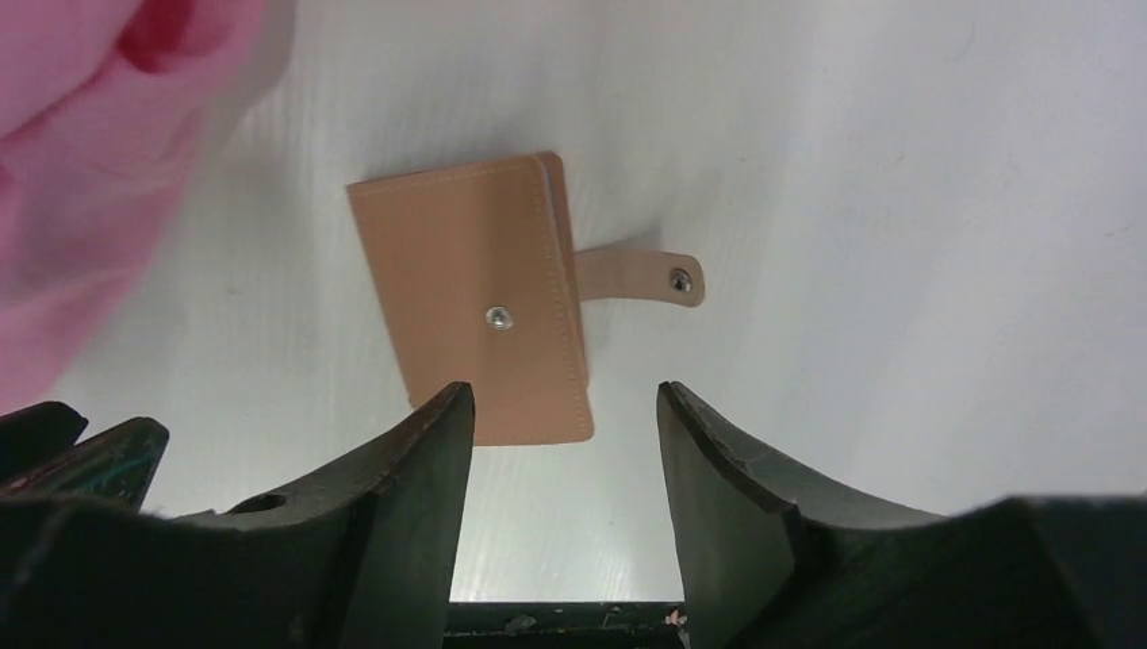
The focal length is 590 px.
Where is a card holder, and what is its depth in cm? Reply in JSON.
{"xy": [483, 280], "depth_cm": 19.7}
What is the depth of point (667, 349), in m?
0.267
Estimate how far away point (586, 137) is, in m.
0.227
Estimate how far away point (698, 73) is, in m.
0.227
